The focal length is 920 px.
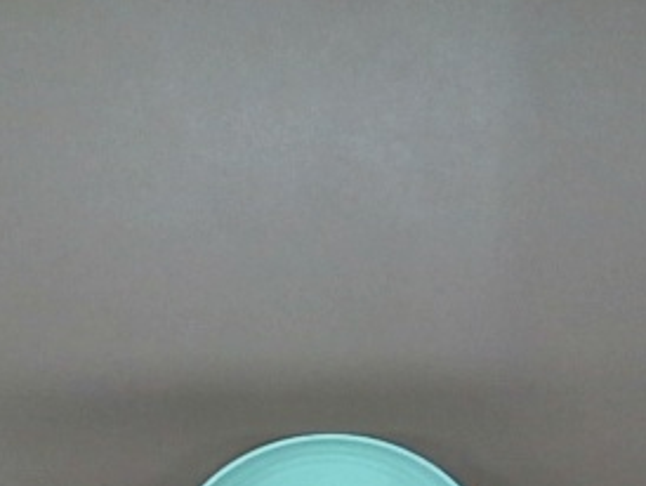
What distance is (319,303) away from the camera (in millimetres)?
514

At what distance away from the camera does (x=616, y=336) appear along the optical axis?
519mm

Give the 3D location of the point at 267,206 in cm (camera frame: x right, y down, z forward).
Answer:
(-3.1, -1.9, 51.3)

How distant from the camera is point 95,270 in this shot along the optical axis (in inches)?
20.06

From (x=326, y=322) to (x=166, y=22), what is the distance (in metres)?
0.183

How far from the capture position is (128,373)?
0.510m

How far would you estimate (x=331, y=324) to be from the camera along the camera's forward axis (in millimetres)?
514

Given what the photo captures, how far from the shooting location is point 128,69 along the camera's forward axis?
510 millimetres

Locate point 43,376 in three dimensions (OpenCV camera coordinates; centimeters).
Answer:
(-15.9, 7.6, 50.9)

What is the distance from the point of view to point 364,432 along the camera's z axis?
1.689 ft

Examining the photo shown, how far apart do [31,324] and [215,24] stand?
0.633 feet

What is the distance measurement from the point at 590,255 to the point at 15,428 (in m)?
0.340

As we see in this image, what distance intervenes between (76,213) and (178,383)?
0.359ft

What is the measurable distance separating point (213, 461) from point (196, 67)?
0.716 feet

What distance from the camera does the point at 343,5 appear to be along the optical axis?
51.4 cm

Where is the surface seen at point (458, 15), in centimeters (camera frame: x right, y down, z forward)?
(7.2, -12.0, 51.6)

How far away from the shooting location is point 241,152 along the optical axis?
0.512m

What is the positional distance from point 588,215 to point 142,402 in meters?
0.270
